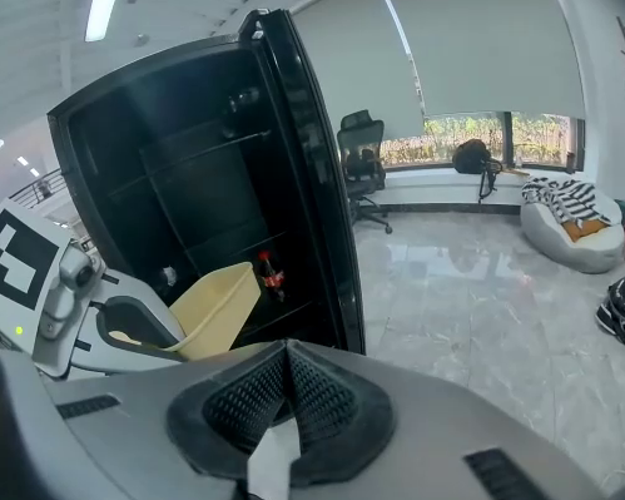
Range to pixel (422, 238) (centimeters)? 142.3 cm
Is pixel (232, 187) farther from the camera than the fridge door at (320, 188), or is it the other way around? pixel (232, 187)
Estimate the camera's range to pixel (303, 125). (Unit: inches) 9.4 in
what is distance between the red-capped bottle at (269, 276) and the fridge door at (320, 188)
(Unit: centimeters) 27.0 cm
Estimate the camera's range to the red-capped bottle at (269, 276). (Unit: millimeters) 465 mm
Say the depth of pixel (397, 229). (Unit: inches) 64.0 in
